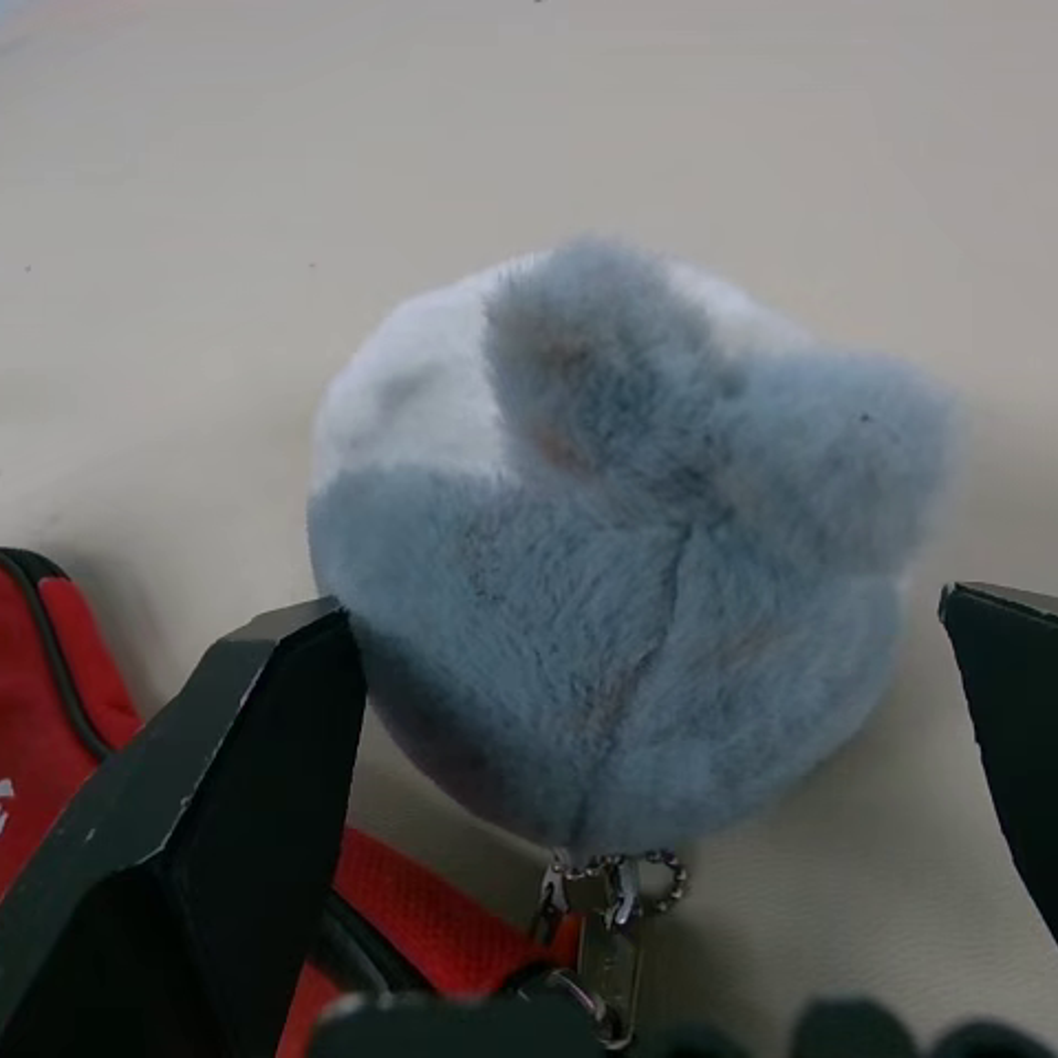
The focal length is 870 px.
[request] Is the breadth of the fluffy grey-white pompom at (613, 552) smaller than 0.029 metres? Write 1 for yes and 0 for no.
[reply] 0
